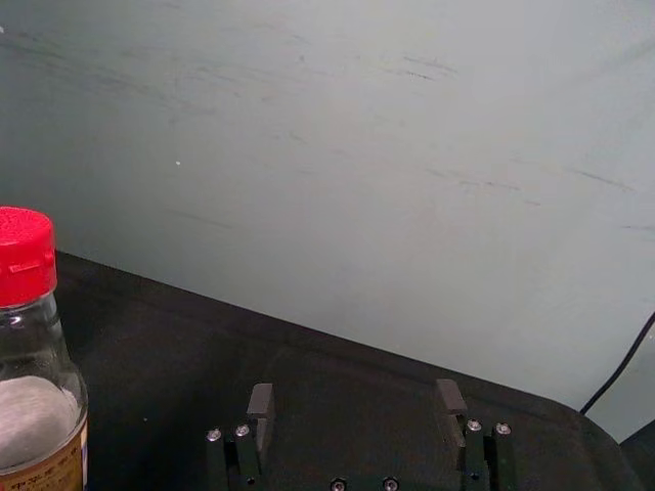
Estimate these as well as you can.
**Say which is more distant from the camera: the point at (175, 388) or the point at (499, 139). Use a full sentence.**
Between the point at (175, 388) and the point at (499, 139), the greater distance from the camera belongs to the point at (499, 139).

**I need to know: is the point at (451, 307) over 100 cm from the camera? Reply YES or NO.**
NO

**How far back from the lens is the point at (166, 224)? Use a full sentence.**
The range from the camera to the point at (166, 224) is 73.9 cm.

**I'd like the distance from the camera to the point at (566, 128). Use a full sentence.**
The point at (566, 128) has a depth from the camera of 57.4 cm.

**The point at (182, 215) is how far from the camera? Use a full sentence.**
Measured from the camera, the point at (182, 215) is 72.6 cm away.

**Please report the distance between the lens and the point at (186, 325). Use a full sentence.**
The distance from the camera to the point at (186, 325) comes out to 37.1 cm.

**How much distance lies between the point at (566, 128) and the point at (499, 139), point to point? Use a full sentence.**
As the crow flies, the point at (566, 128) to the point at (499, 139) is 9.1 cm.

